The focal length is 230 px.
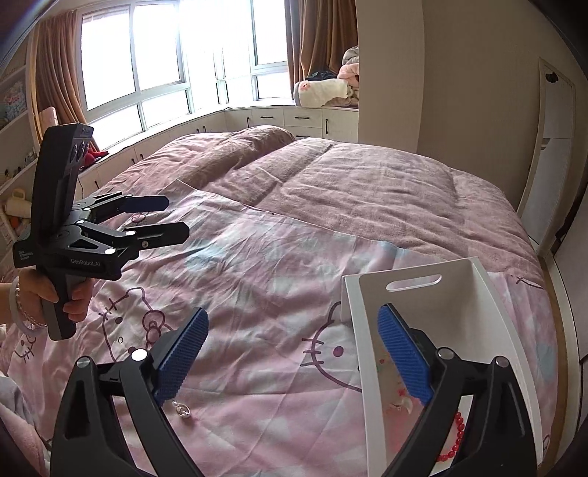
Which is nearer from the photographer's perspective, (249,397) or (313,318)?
(249,397)

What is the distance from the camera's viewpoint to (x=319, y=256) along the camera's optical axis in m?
0.388

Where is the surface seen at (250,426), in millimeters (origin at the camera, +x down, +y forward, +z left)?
(221, 204, 53)

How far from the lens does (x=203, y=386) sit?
0.244 m

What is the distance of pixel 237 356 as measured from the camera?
0.913ft

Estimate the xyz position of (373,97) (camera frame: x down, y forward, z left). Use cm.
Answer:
(-85.4, 105.0, -46.3)

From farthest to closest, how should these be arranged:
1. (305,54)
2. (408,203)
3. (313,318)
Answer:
(305,54) > (408,203) > (313,318)

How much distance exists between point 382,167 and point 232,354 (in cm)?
64.5

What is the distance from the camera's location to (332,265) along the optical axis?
368 millimetres

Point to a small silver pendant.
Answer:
(182, 410)

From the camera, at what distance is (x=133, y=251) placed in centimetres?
12.7

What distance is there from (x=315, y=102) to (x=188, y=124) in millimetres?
1134

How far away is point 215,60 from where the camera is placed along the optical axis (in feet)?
6.952

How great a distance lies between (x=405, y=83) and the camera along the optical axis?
2.955 feet

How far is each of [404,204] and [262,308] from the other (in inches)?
15.78

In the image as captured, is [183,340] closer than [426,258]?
Yes

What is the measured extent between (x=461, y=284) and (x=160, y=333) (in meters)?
0.441

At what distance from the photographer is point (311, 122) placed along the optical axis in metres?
1.658
